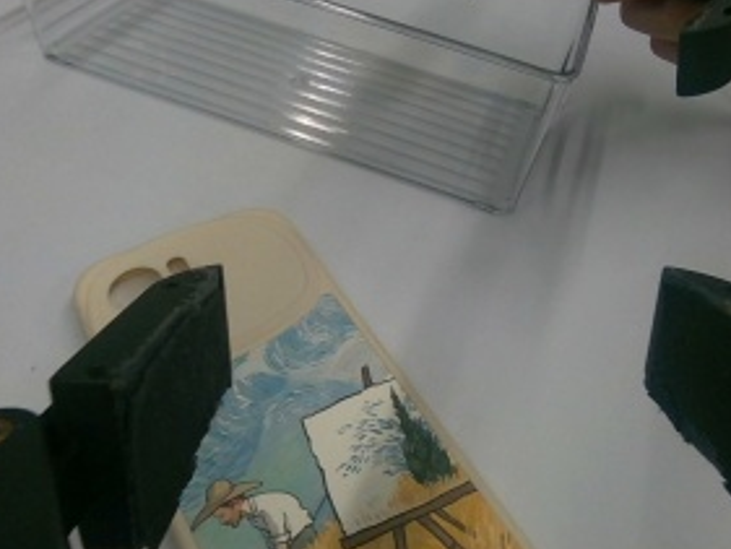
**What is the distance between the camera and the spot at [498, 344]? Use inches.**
I'd say 8.3 in.

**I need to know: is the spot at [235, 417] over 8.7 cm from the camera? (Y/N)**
Y

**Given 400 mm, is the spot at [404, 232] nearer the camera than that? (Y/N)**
Y

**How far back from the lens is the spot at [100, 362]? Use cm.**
The depth is 6.9 cm.

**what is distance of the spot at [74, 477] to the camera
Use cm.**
It's roughly 6.7 cm from the lens.

